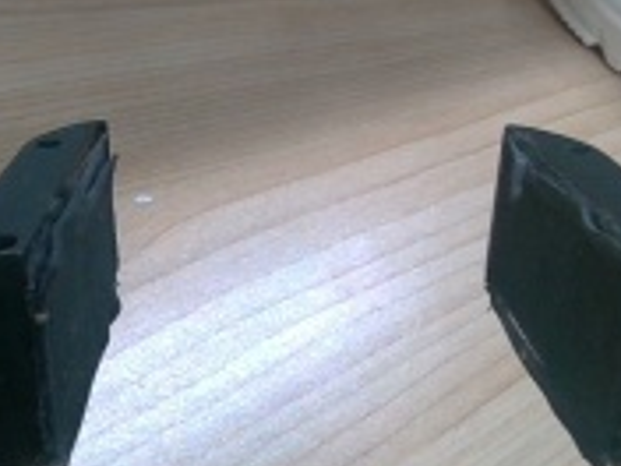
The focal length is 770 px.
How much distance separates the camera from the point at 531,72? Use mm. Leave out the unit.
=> 282
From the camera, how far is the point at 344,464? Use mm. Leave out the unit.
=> 168
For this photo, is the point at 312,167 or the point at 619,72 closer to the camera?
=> point at 312,167
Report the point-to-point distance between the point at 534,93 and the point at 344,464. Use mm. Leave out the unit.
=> 162
